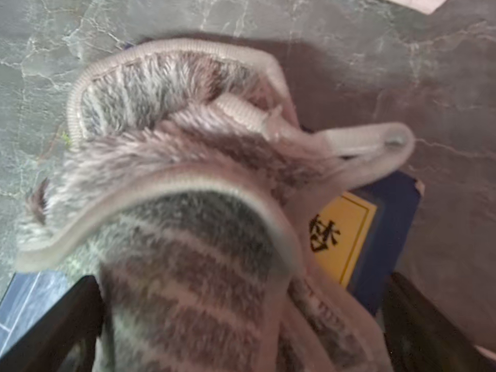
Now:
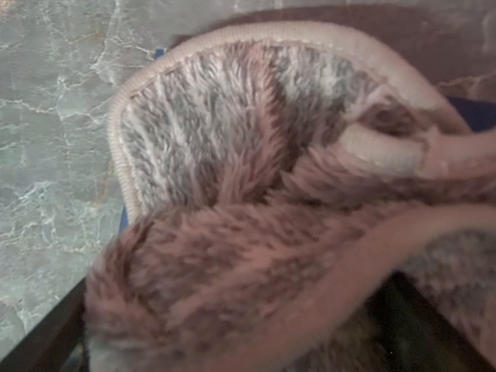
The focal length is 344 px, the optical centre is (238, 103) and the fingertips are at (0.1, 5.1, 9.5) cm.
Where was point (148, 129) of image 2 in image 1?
[105, 109]
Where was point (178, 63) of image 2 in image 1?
[138, 59]
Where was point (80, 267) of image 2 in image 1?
[10, 210]
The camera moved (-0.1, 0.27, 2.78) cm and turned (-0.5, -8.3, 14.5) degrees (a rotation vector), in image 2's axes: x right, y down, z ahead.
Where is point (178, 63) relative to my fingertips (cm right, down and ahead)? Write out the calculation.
In image 1: (138, 59)
Lens distortion: small
Without the rotation = (138, 59) rotated by (0.5, 8.3, -14.5) degrees = (182, 77)
Shift in y = 77 - 63 = 14 px
Pixels from centre = 77 - 103 = -26 px
Depth = (focal length · move down - pixels from centre · move ahead) / shift = (344 · 0.27 - (-26) · 2.78) / 14 = (92.88 - (-72.28)) / 14 = 165.16 / 14 = 11.8 cm
Right of the camera = (x - centre x) · depth / focal length = (178 - 238) · 11.8 / 344 = -2.1 cm
Down from the camera = (y - centre y) · depth / focal length = (63 - 103) · 11.8 / 344 = -1.4 cm
From the fingertips = (right, down, depth) - fingertips = (-2.1, -1.4, 11.8) - (0.1, 5.1, 9.5) = (-2.2, -6.5, 2.3) cm
Between the fingers? no
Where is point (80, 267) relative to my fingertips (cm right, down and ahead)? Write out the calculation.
In image 1: (10, 210)
Lens distortion: small, but non-square pixels can throw off triangulation
Estimated depth ≈ 14.0 cm
Right of the camera ≈ -6.4 cm
Down from the camera ≈ 6.2 cm
From the fingertips = (right, down, depth) - fingertips = (-6.4, 6.2, 14.0) - (0.1, 5.1, 9.5) = (-6.5, 1.1, 4.5) cm
Between the fingers? no
